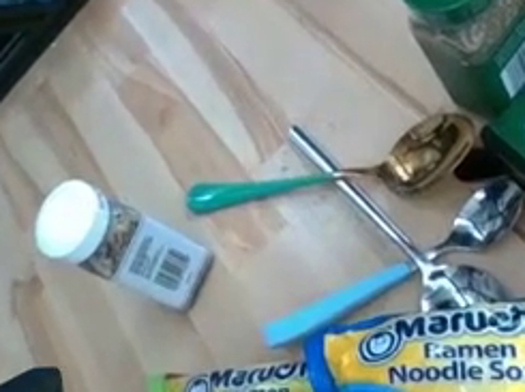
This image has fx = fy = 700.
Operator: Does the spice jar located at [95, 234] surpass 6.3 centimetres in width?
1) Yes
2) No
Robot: 2
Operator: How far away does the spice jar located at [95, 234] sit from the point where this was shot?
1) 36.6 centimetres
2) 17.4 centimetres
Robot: 1
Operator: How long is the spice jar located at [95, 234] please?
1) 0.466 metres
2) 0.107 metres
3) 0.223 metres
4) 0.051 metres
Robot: 2
